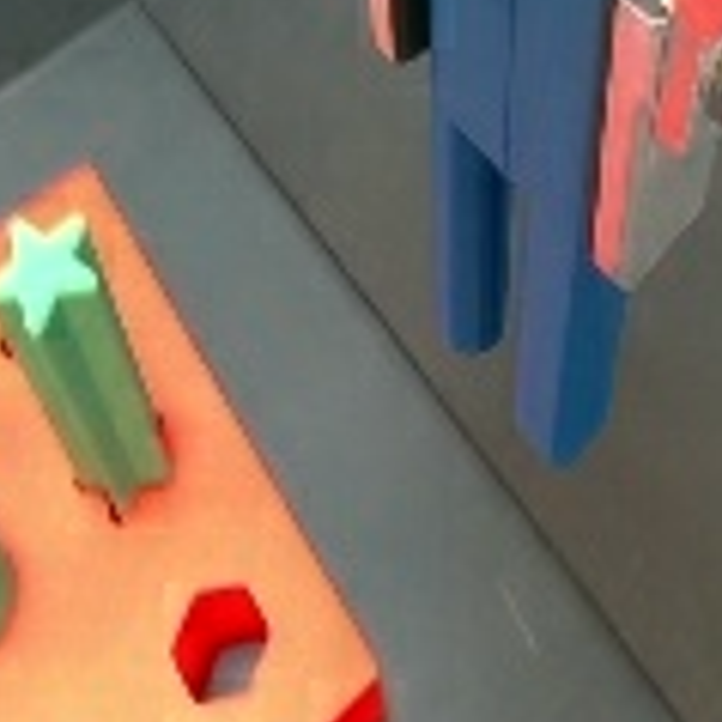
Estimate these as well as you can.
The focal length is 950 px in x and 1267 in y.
From the camera's viewpoint, the closer of the spot at (57, 712) and the spot at (367, 615) is the spot at (57, 712).
The spot at (57, 712) lies at a distance from the spot at (361, 549) of about 131 mm.
From where the picture was taken, the spot at (427, 367) is about 447 mm away.
Depth-wise, the spot at (652, 276) exceeds the spot at (682, 185) by 247 mm.
From the viewpoint of this photo, the spot at (361, 549) is 426 mm away.
Judging by eye, the spot at (403, 276) is 453 mm from the camera.
